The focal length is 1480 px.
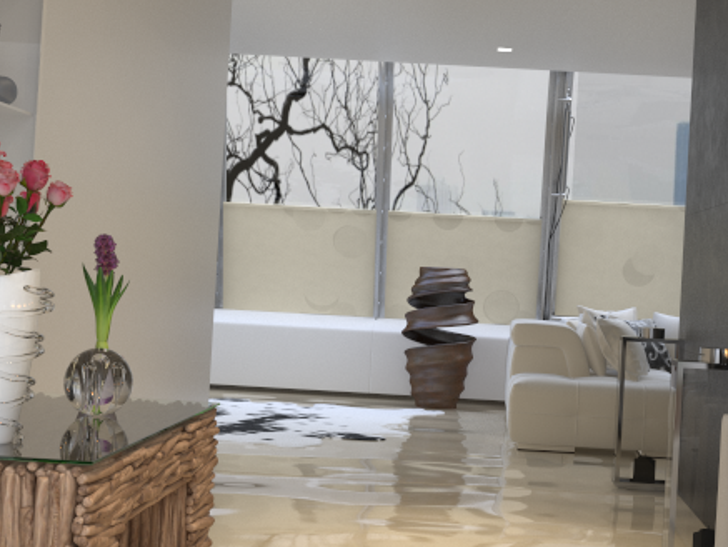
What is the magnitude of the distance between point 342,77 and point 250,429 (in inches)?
164

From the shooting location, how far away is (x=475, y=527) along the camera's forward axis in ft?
22.6

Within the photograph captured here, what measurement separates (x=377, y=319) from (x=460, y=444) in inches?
144

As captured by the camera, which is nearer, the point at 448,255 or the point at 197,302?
the point at 197,302

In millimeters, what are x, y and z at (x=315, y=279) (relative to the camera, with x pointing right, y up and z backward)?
(-449, -54, -13985)

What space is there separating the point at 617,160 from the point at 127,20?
26.3 ft

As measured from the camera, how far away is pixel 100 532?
3132 millimetres

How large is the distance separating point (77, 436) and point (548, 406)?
22.5ft

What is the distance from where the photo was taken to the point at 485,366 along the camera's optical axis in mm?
13428

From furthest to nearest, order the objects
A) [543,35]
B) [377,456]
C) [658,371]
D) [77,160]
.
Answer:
[543,35], [377,456], [658,371], [77,160]

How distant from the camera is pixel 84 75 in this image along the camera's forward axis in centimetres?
557

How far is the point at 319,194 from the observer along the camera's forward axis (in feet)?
45.3

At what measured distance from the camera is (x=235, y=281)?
1407cm

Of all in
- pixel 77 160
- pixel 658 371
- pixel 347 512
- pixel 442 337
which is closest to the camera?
pixel 77 160

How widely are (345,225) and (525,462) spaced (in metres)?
4.85

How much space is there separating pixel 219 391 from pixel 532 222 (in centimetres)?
326

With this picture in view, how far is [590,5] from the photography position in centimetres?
916

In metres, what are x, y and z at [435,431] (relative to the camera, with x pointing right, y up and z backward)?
(0.54, -1.17, -11.04)

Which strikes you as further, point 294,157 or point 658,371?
point 294,157

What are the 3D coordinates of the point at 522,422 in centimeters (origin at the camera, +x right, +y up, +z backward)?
(108, -101, -999)

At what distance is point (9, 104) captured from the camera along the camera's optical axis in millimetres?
4237

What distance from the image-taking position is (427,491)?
7.97 meters

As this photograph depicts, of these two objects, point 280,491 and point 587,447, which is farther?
point 587,447
